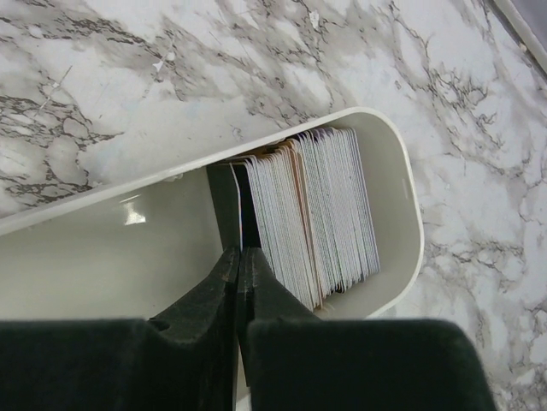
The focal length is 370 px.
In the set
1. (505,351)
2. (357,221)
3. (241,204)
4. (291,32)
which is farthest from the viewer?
(505,351)

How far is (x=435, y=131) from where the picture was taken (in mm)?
330

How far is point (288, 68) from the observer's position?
0.249 metres

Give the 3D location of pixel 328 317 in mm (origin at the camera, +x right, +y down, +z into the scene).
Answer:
(29, 59, 196)

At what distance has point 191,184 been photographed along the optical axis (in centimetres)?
21.4

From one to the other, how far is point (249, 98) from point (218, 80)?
0.023m

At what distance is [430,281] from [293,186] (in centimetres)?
21.1

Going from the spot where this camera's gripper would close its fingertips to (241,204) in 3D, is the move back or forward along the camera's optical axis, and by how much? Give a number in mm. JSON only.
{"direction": "forward", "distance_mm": 29}

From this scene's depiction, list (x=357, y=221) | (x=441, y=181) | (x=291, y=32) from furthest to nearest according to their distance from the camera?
(x=441, y=181), (x=291, y=32), (x=357, y=221)

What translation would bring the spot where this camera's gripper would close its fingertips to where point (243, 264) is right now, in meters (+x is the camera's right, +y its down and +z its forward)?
(0.002, 0.000, -0.028)

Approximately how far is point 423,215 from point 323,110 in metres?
0.135

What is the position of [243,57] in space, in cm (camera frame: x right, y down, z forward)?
(-1.9, -9.2, 23.2)

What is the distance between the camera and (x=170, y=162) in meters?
0.211

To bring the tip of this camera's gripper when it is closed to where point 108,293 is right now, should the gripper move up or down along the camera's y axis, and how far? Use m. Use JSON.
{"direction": "down", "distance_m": 0.027}

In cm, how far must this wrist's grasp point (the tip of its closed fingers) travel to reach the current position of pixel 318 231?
5.8

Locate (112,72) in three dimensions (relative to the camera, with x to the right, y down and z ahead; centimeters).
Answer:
(-8.5, -7.0, 19.3)

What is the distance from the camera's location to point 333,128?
7.82 inches

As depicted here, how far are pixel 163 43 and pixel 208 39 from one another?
0.028 m

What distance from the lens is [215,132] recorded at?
224 mm

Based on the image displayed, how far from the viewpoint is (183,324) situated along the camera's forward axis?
0.241ft

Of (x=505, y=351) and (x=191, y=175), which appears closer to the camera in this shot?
(x=191, y=175)

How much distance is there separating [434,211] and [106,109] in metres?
0.277

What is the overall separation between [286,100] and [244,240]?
0.371ft

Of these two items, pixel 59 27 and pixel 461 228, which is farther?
pixel 461 228

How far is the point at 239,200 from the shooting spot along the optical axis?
17.3cm

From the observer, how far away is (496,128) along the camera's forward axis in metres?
0.379

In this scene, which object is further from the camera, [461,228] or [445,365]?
[461,228]
